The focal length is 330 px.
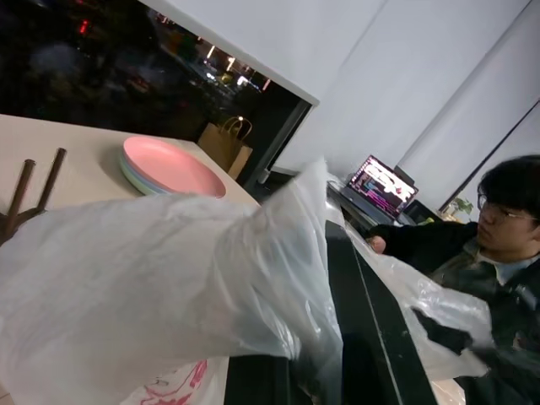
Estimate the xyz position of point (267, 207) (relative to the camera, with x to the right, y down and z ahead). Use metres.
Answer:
(0.000, 0.001, 0.072)

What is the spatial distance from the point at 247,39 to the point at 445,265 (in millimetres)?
853

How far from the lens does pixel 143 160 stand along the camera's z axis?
1.847 ft

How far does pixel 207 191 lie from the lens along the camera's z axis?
619 millimetres

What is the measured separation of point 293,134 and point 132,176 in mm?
1009

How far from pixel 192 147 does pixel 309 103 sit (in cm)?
68.5

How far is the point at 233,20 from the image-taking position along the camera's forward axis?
857 mm

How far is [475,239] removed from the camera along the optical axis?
949 mm

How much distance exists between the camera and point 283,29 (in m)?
0.98

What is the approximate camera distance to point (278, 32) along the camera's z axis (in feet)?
3.21

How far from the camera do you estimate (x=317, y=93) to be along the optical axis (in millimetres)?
1260

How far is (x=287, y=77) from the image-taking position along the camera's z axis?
1.12 meters

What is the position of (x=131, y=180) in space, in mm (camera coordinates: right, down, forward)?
(-217, -34, 522)

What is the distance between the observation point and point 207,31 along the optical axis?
0.81m

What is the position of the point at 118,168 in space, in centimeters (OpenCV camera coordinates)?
(-24.9, -5.6, 54.9)

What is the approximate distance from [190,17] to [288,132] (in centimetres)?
72.9

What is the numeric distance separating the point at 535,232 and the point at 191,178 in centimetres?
86.9
